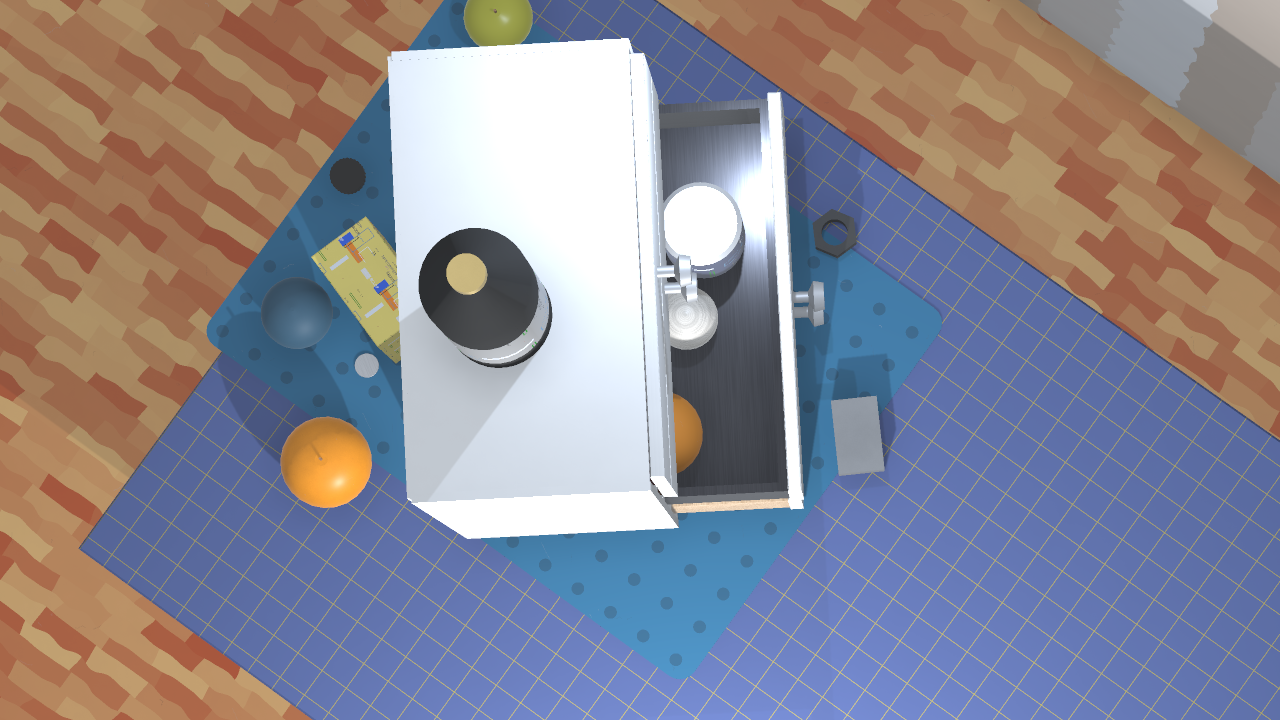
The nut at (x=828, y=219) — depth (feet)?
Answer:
14.7 ft
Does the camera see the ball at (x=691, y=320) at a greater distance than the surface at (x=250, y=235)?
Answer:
no
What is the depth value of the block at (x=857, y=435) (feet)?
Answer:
14.6 ft
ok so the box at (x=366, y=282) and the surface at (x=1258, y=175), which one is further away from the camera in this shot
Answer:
the surface at (x=1258, y=175)
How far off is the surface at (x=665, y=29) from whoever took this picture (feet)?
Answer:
14.8 ft
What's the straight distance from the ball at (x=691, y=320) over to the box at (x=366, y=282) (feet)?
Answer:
1.0 ft
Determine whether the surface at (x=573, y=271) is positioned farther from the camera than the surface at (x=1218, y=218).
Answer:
no
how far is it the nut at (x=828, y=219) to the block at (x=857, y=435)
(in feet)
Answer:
0.7 ft
